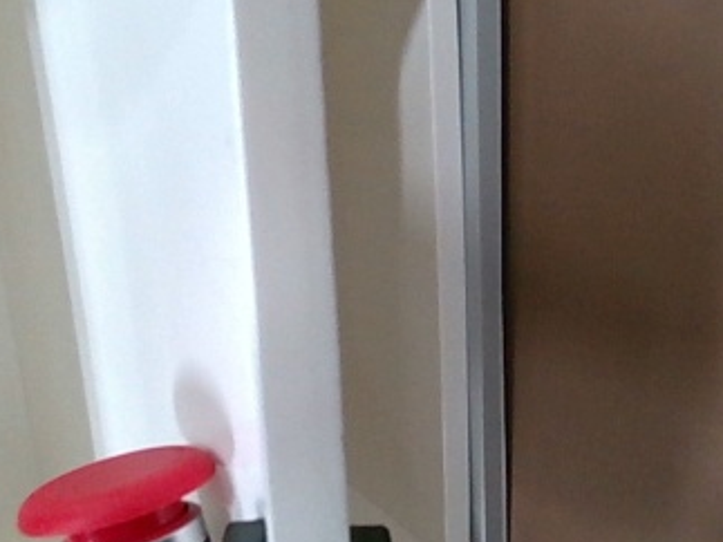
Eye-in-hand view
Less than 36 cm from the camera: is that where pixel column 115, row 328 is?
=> yes
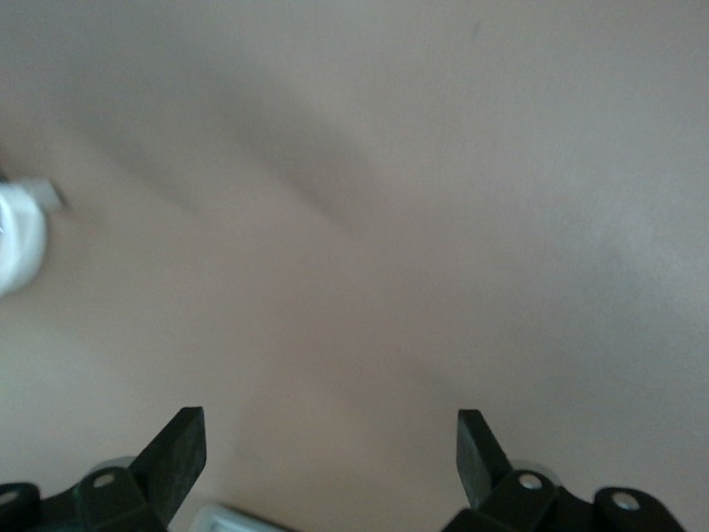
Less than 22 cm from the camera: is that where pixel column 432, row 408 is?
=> no
